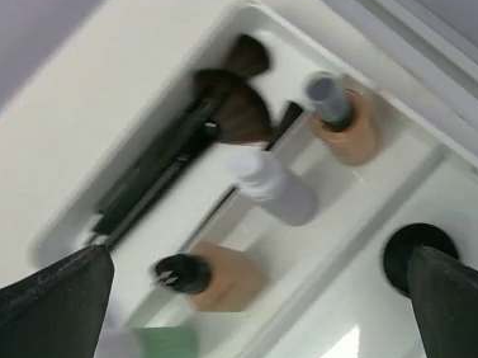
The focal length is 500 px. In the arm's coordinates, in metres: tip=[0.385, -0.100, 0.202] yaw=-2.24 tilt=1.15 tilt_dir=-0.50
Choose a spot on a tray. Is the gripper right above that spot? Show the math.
Tray: pixel (464, 196)
Going straight down, the gripper lands at: (369, 292)
Gap right in the image ≈ 0.065 m
Gap up in the image ≈ 0.059 m
Image right, in the arm's axes = (cos(yaw), sin(yaw)) = (cos(-2.24), sin(-2.24)) = (-0.620, -0.784)
Image up, in the arm's axes = (-sin(yaw), cos(yaw)) = (0.784, -0.620)
Move = gap right × image right + gap up × image up = 0.065 × (-0.620, -0.784) + 0.059 × (0.784, -0.620) = (0.006, -0.088) m
Goal = tip + move = (0.385, -0.100) + (0.006, -0.088) = (0.391, -0.188) m
Distance to move = √(0.006² + (-0.088)²) = 0.088 m
Lined up (within 0.02 m)? 0.088 ≥ 0.02, so no
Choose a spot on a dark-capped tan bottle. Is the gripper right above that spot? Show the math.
Dark-capped tan bottle: pixel (217, 277)
Going straight down, the gripper lands at: (369, 292)
Gap right in the image ≈ -0.076 m
Gap up in the image ≈ 0.006 m
Image right, in the arm's axes = (cos(yaw), sin(yaw)) = (cos(-2.24), sin(-2.24)) = (-0.620, -0.784)
Image up, in the arm's axes = (-sin(yaw), cos(yaw)) = (0.784, -0.620)
Move = gap right × image right + gap up × image up = -0.076 × (-0.620, -0.784) + 0.006 × (0.784, -0.620) = (0.052, 0.056) m
Goal = tip + move = (0.385, -0.100) + (0.052, 0.056) = (0.437, -0.044) m
Distance to move = √(0.052² + 0.056²) = 0.076 m
Lined up (within 0.02 m)? 0.076 ≥ 0.02, so no
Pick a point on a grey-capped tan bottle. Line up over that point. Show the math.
Grey-capped tan bottle: pixel (349, 132)
Going straight down, the gripper lands at: (369, 292)
Gap right in the image ≈ 0.002 m
Gap up in the image ≈ 0.091 m
Image right, in the arm's axes = (cos(yaw), sin(yaw)) = (cos(-2.24), sin(-2.24)) = (-0.620, -0.784)
Image up, in the arm's axes = (-sin(yaw), cos(yaw)) = (0.784, -0.620)
Move = gap right × image right + gap up × image up = 0.002 × (-0.620, -0.784) + 0.091 × (0.784, -0.620) = (0.070, -0.058) m
Goal = tip + move = (0.385, -0.100) + (0.070, -0.058) = (0.455, -0.158) m
Distance to move = √(0.070² + (-0.058)²) = 0.091 m
Already lined up (within 0.02 m)? 0.091 ≥ 0.02, so no
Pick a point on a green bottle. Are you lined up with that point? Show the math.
Green bottle: pixel (161, 348)
Going straight down, the gripper lands at: (369, 292)
Gap right in the image ≈ -0.123 m
Gap up in the image ≈ -0.035 m
Image right, in the arm's axes = (cos(yaw), sin(yaw)) = (cos(-2.24), sin(-2.24)) = (-0.620, -0.784)
Image up, in the arm's axes = (-sin(yaw), cos(yaw)) = (0.784, -0.620)
Move = gap right × image right + gap up × image up = -0.123 × (-0.620, -0.784) + (-0.035) × (0.784, -0.620) = (0.049, 0.118) m
Goal = tip + move = (0.385, -0.100) + (0.049, 0.118) = (0.434, 0.018) m
Distance to move = √(0.049² + 0.118²) = 0.128 m
Lined up (within 0.02 m)? 0.128 ≥ 0.02, so no
